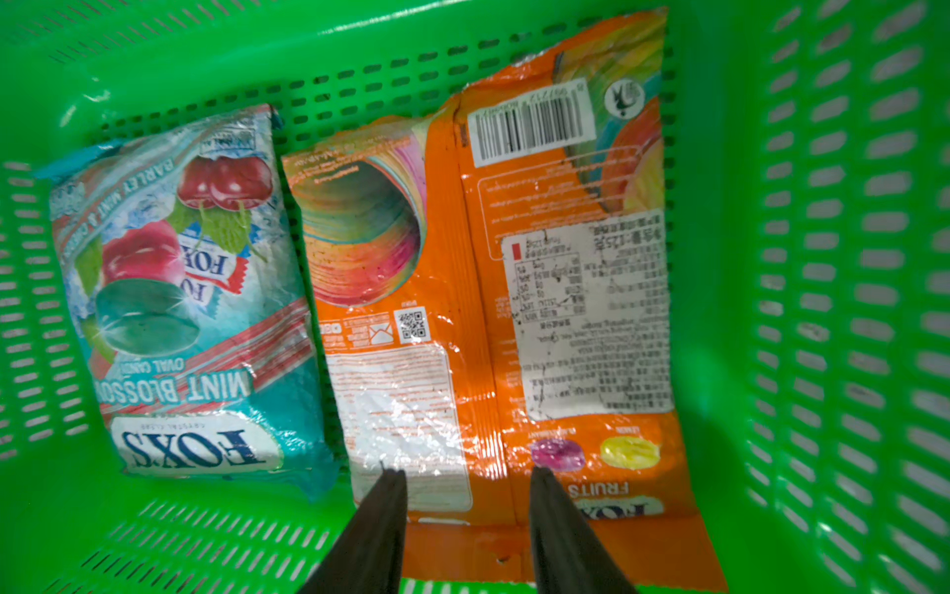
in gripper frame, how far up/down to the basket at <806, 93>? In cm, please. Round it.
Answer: Up by 9cm
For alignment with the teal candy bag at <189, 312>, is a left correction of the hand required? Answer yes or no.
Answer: Yes
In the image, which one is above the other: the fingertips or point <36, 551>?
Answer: The fingertips
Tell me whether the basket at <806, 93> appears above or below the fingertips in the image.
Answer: Above
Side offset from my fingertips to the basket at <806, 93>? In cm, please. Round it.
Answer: Right by 9cm
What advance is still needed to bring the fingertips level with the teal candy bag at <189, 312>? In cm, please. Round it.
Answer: Roughly 5cm
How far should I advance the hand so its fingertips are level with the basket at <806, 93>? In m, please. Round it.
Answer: Roughly 0.04m
